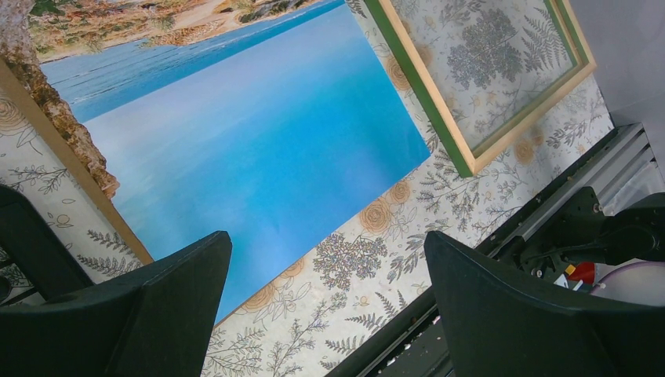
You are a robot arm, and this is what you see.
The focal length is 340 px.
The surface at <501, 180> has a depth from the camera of 45.2 cm.
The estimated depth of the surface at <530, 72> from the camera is 49.5 cm.
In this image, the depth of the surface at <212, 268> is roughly 12.4 cm.
